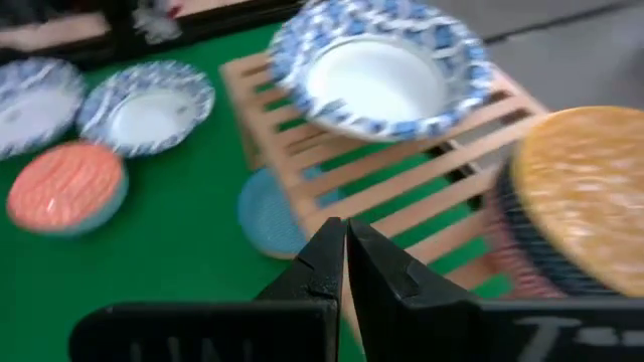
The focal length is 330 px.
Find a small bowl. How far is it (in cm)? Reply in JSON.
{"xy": [380, 68], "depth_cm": 31.4}
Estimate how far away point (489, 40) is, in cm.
209.6
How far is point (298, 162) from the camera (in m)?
0.267
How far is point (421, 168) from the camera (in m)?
0.270
